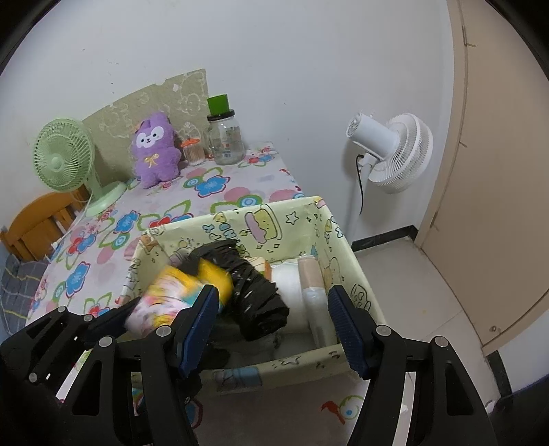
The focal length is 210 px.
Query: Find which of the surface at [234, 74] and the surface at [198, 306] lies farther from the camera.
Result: surface at [234, 74]
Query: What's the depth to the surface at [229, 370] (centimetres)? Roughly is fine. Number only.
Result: 10
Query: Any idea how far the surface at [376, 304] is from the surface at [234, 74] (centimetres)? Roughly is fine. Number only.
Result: 66
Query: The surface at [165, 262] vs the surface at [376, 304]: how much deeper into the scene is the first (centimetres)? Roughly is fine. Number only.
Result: 10
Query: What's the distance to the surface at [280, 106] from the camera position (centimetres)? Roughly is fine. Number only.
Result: 58
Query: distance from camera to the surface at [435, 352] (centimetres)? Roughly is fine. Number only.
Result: 5
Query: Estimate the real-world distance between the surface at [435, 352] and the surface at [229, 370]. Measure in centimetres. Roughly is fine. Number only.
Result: 10
